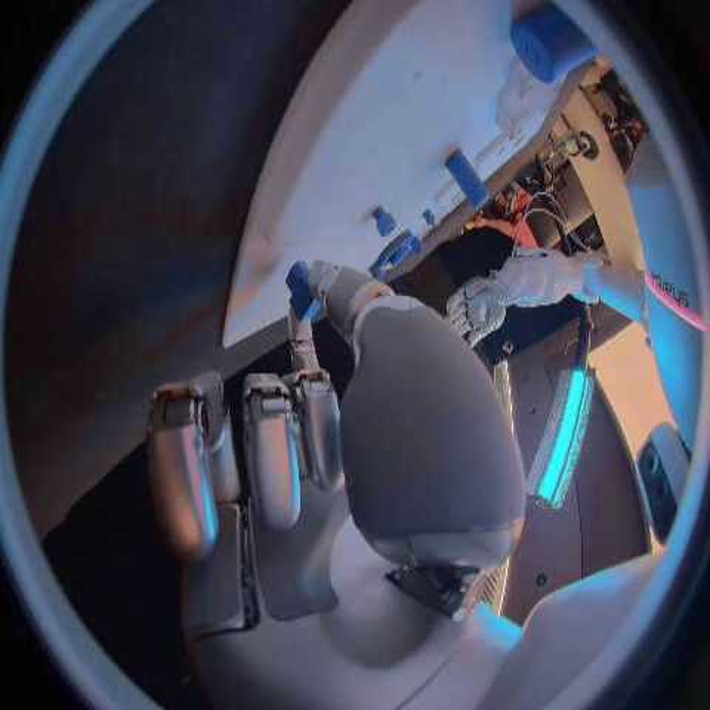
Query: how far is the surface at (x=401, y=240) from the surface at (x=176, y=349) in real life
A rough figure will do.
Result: roughly 269mm
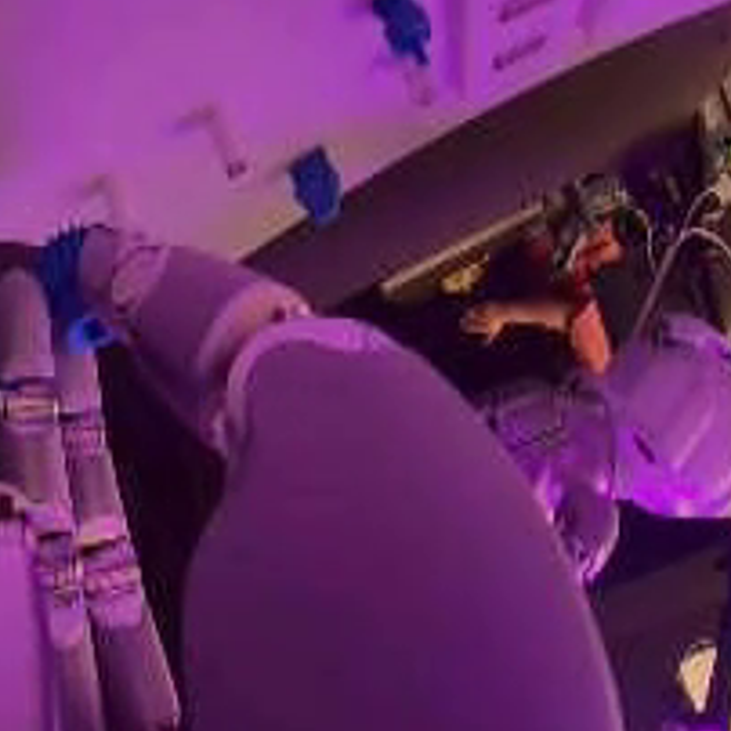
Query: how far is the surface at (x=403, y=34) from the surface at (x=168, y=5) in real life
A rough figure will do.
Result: roughly 69mm
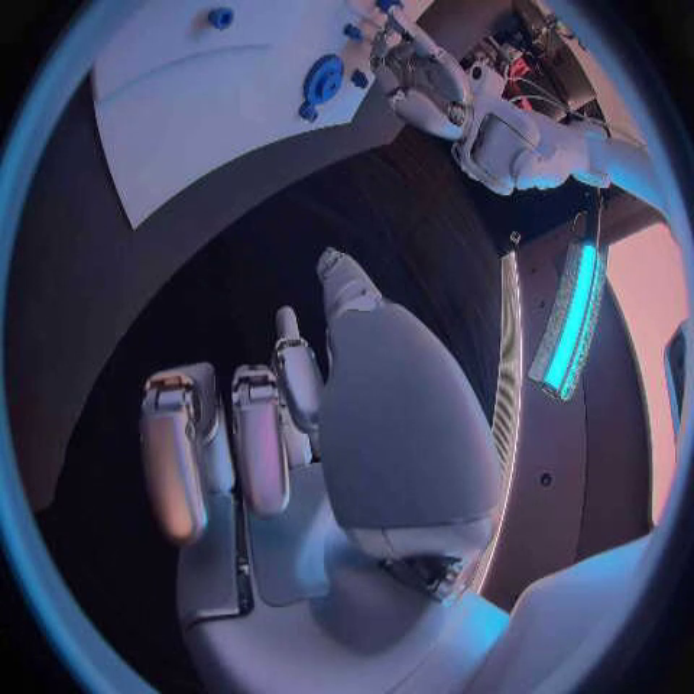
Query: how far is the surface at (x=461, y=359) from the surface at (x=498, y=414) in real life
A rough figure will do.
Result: roughly 624mm
